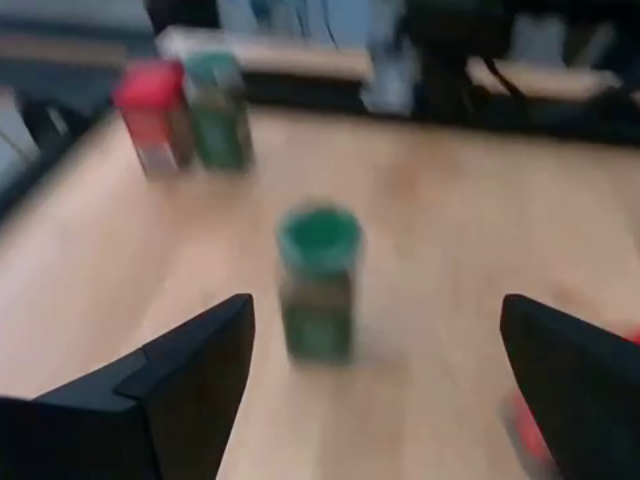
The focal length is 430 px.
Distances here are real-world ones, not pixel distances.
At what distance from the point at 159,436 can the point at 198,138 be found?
0.37 metres

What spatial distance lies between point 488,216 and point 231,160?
0.24 meters

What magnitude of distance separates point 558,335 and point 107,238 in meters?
0.36

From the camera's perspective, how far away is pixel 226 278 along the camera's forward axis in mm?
335

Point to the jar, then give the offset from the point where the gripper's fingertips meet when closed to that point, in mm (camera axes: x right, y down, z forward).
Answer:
(318, 278), offset (-16, -1, 110)

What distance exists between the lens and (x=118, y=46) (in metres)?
2.52

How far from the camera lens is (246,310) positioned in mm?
97

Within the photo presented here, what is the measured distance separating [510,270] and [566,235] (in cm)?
7.1

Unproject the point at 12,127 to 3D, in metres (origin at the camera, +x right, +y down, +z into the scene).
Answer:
(-1.370, -0.503, 1.971)

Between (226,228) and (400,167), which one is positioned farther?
(400,167)

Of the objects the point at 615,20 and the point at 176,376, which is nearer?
the point at 176,376

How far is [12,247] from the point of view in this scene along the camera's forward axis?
35.6cm

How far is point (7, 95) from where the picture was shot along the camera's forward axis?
2.15m

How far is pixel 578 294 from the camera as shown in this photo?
1.051 feet

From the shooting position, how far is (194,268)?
1.119 ft

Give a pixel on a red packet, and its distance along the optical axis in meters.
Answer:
(156, 118), 0.375 meters

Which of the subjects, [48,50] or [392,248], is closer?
[392,248]

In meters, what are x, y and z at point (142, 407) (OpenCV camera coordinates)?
(-0.024, 0.022, 0.058)

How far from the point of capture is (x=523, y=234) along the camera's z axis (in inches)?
14.33
